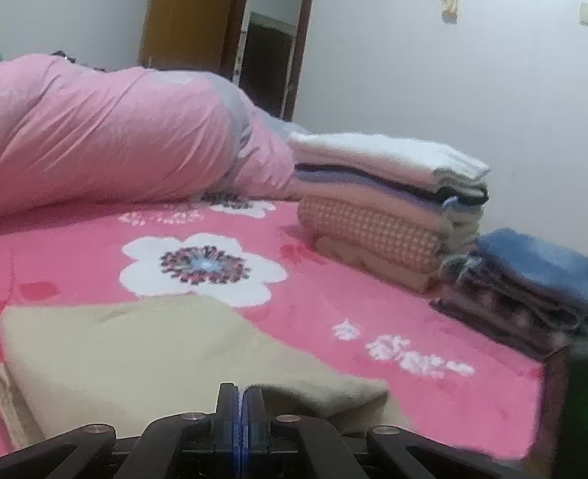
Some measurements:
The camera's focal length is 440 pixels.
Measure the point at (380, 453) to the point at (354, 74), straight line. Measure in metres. around 2.178m
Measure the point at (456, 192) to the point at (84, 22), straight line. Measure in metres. around 2.404m
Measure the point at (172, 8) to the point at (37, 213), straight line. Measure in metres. around 2.110m
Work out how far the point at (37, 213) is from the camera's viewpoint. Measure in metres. around 0.652m
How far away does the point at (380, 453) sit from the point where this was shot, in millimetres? around 85mm
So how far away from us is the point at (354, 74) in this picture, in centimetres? around 206.8cm
